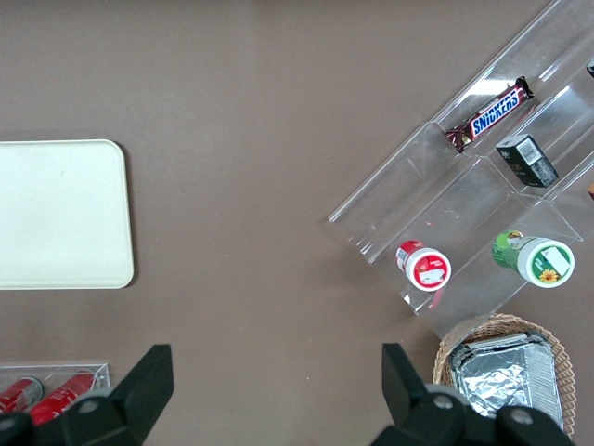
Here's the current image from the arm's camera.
In this image, the depth of the spot at pixel (402, 396) is roughly 11 centimetres.
From the lens, the spot at pixel (378, 78) is about 57 centimetres away.
Relative to the camera, the spot at pixel (393, 333) sits at a depth of 64 centimetres.
The spot at pixel (79, 308) appears at a camera distance of 65 centimetres.
